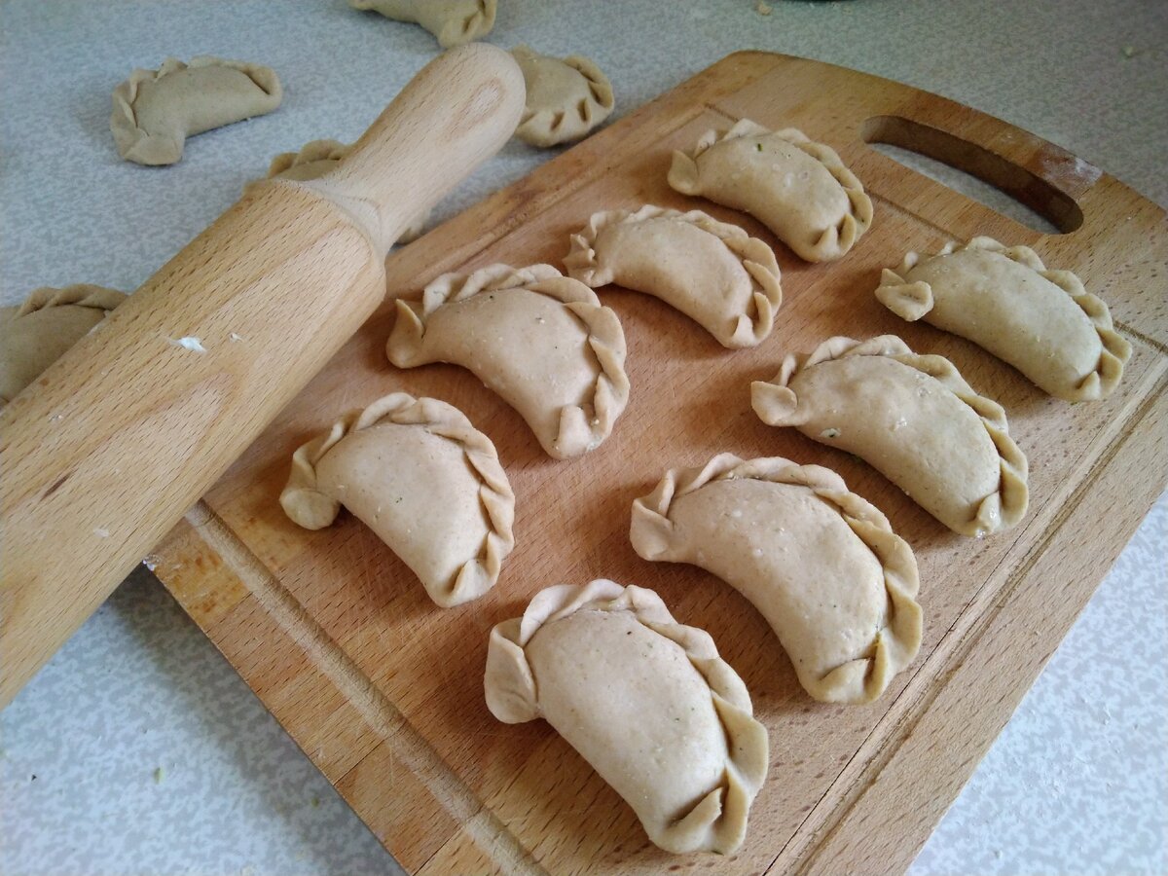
Q: The cutting board handle hole — depth (millimetres)? Tell me briefly.
A: That's 450 millimetres.
Q: Report the depth value at point (690, 667). I need it in millimetres. Tell me briefly.
A: Around 292 millimetres.
Q: Give the depth of the half-moon shaped pastry at (795, 565) relative to the camera. I need it in millimetres. Tell me briefly.
A: That's 309 millimetres.
